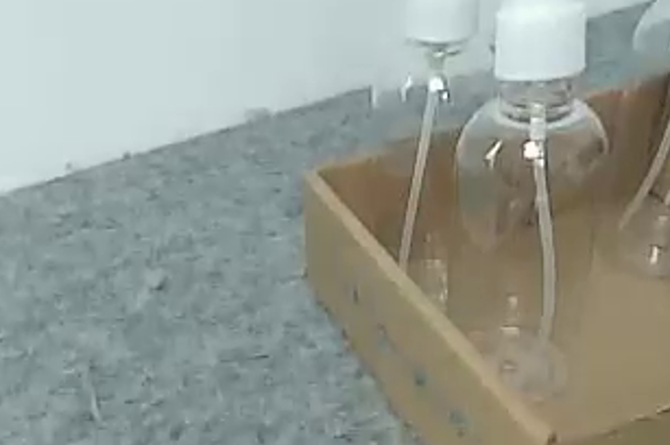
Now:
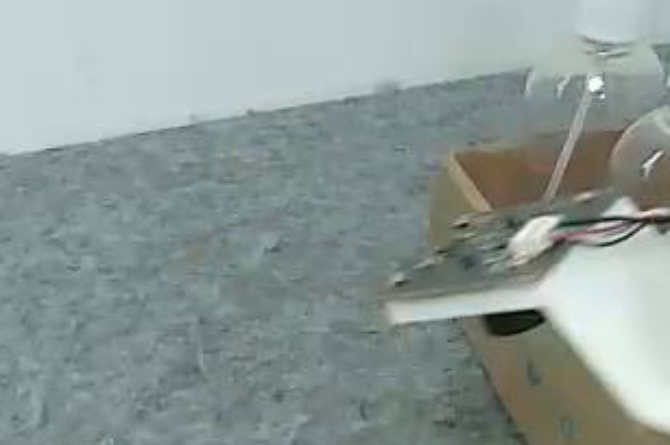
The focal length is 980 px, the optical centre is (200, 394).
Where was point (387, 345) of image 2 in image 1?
[279, 368]
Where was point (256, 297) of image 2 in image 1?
[145, 338]
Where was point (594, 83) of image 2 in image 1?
[435, 84]
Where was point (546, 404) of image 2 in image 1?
[435, 405]
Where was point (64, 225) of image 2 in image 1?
out of view
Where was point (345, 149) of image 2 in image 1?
[222, 180]
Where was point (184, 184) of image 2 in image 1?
[65, 234]
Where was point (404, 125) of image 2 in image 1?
[277, 149]
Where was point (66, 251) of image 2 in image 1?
out of view
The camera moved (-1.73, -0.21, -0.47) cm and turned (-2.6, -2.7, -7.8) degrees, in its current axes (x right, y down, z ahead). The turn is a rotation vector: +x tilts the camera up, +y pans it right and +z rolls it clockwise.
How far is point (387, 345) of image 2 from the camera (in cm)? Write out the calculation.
Same point in image 1: (279, 368)
Lens distortion: small
Corrected for the turn = (279, 368) rotated by (2.6, 2.7, 7.8) degrees = (332, 338)
Disparity in x = 332 - 387 = -55 px
Pixels from centre = 332 - 200 = 132 px
Depth = (focal length · move right - pixels from centre · move ahead) / disparity = (980 · (-1.73) - 132 · (-0.47)) / (-55) = (-1695.4 - (-62.04)) / (-55) = -1633.36 / (-55) = 29.7 cm
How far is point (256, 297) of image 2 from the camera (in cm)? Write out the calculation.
Same point in image 1: (145, 338)
Lens distortion: small
Corrected for the turn = (145, 338) rotated by (2.6, 2.7, 7.8) degrees = (202, 290)
Disparity in x = 202 - 256 = -54 px
Pixels from centre = 202 - 200 = 2 px
Depth = (focal length · move right - pixels from centre · move ahead) / disparity = (980 · (-1.73) - 2 · (-0.47)) / (-54) = (-1695.4 - (-0.94)) / (-54) = -1694.46 / (-54) = 31.4 cm
